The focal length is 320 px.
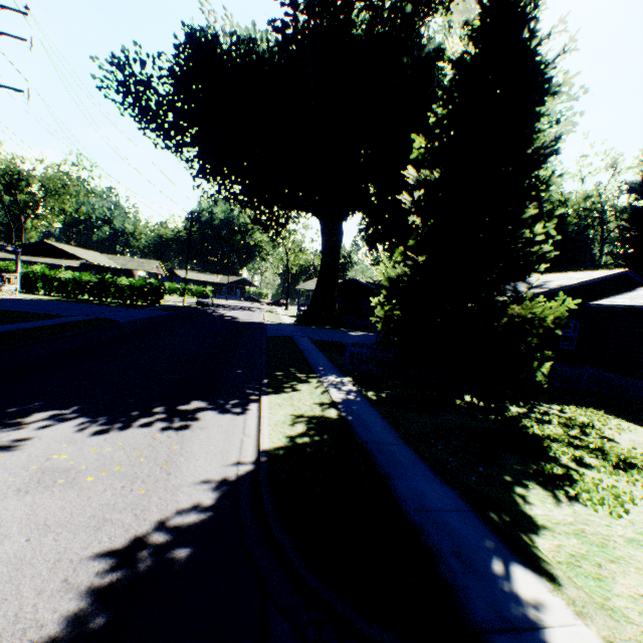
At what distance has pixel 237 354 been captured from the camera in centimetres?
1539

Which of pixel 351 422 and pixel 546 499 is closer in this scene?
pixel 546 499

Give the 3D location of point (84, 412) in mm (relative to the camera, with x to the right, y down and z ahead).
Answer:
(-5157, 1982, 7008)

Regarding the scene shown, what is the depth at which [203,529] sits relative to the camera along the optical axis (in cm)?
403

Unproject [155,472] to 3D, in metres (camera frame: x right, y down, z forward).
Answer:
(-2.66, 2.42, 5.14)

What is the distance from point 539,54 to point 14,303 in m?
33.6

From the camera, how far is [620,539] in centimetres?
488

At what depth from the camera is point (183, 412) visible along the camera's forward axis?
7664 mm

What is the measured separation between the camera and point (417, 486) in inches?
215

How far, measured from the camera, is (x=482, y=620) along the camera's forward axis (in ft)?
10.4

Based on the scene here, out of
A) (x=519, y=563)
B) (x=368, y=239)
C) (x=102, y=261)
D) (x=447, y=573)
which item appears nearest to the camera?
(x=447, y=573)

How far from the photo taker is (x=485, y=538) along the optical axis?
4.37 meters

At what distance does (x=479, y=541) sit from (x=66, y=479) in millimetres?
5878

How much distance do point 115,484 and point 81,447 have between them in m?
1.45

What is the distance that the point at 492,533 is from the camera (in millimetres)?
4473

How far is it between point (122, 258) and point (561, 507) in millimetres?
70174

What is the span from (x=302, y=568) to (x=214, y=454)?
298cm

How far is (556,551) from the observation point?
443 centimetres

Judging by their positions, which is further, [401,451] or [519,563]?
[401,451]

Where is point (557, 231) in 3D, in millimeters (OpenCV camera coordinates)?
(27732, -10584, 37844)

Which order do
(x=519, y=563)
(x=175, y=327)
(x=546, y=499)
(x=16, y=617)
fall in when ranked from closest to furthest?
(x=16, y=617)
(x=519, y=563)
(x=546, y=499)
(x=175, y=327)

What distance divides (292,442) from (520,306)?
7.95 meters

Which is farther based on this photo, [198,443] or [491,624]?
[198,443]
